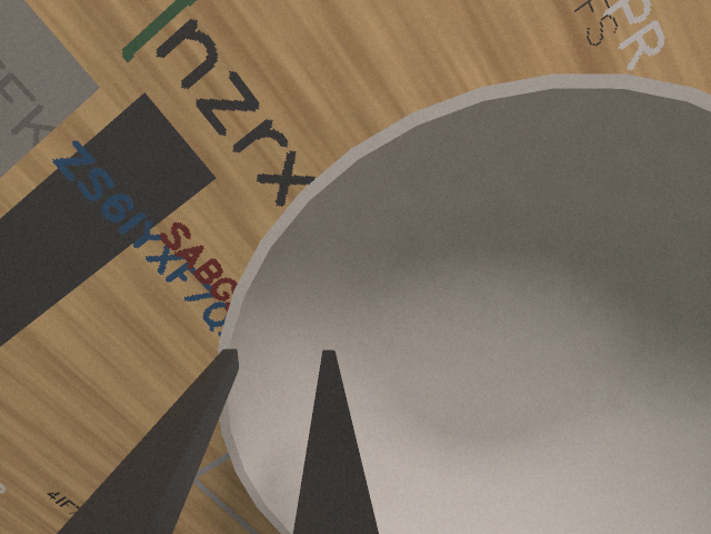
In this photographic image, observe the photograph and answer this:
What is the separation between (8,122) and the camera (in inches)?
5.45

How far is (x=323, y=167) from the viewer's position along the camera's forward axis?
144 mm

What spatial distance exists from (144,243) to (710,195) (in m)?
0.169

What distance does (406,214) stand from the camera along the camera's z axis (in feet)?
0.454

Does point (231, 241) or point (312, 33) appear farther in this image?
point (231, 241)

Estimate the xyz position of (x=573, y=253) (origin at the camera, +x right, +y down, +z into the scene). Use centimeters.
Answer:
(7.1, -0.5, 15.1)

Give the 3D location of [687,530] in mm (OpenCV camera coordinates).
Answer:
(115, 91, 162)

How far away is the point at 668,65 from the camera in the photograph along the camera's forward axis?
0.134m

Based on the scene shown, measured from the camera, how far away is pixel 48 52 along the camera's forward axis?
13.1 cm

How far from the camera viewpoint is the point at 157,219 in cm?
15.0

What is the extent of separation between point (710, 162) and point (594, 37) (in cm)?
4.6

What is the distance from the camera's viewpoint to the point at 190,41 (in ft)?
0.428

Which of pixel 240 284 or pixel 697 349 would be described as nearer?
pixel 240 284

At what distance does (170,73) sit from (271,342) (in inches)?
3.29

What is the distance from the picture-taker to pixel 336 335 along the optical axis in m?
0.158

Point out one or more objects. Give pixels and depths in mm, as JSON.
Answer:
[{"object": "bowl", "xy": [496, 315], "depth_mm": 160}]

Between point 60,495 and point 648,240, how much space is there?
9.65 inches
